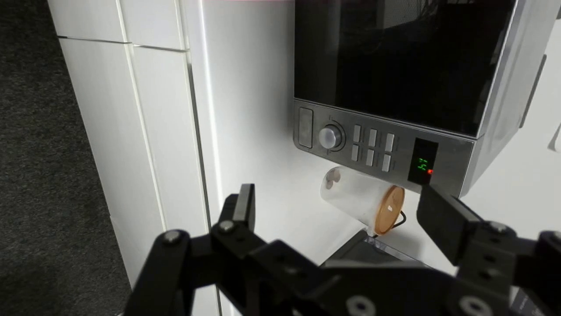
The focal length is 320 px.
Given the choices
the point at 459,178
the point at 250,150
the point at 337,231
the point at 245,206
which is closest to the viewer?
the point at 245,206

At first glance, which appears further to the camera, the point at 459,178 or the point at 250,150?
the point at 250,150

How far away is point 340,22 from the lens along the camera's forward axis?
1.193 ft

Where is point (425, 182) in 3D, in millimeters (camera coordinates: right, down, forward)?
(158, 25, 352)

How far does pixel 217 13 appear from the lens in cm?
34.0

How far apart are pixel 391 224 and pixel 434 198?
0.441 meters

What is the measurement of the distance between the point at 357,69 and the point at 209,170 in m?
0.221

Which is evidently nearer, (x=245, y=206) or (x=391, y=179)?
(x=245, y=206)

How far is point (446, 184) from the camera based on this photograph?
336mm

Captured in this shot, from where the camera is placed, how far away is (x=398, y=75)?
33.7 centimetres

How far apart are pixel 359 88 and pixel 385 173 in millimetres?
107

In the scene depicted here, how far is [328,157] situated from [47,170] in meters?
1.091

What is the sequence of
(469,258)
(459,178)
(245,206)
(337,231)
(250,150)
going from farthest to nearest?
(337,231), (250,150), (459,178), (245,206), (469,258)

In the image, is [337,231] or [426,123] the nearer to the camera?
[426,123]

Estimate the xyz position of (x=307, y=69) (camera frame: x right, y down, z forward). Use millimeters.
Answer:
(34, -121, 427)

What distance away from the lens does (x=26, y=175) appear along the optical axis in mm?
1070

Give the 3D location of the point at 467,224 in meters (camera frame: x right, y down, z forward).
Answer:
(0.075, 0.026, 0.129)

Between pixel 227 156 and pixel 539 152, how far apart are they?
662 mm

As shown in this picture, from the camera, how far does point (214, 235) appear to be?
4.32 inches

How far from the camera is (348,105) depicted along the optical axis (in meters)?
0.398

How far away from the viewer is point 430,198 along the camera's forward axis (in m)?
0.153

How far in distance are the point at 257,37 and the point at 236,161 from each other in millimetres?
157

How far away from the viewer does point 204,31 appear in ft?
1.102
